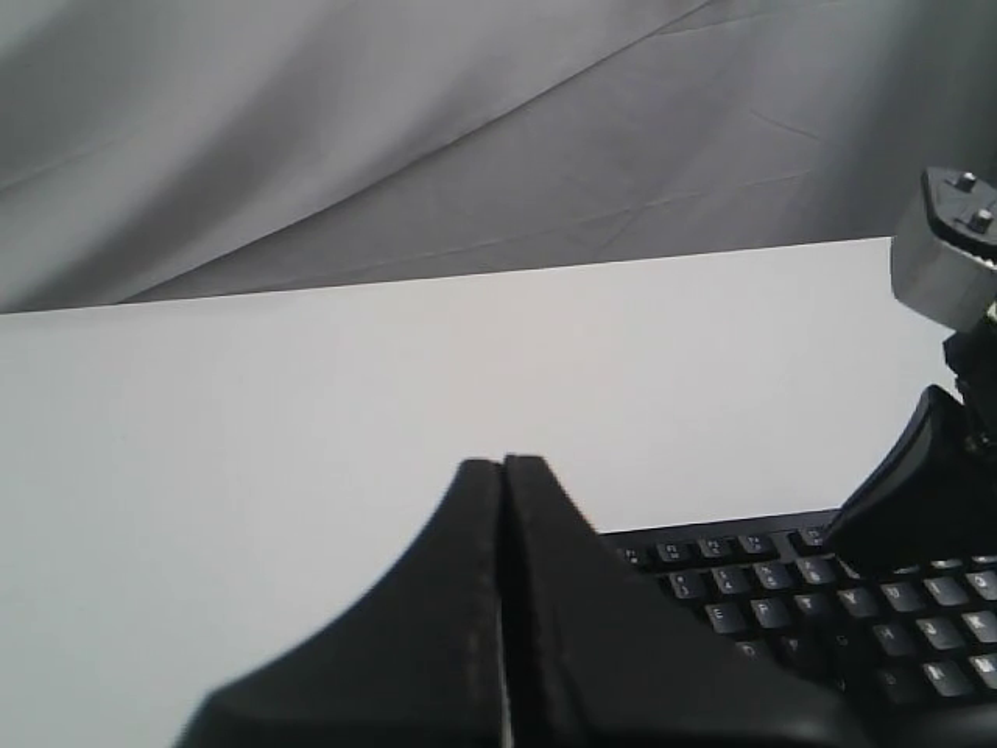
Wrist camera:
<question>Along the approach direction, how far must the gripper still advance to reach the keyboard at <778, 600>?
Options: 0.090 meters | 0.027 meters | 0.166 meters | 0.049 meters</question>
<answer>0.166 meters</answer>
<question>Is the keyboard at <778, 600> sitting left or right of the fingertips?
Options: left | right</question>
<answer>right</answer>
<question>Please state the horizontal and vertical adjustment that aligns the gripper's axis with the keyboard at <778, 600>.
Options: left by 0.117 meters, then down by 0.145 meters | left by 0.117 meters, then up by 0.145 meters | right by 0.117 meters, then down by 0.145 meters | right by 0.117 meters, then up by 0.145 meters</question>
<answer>right by 0.117 meters, then down by 0.145 meters</answer>
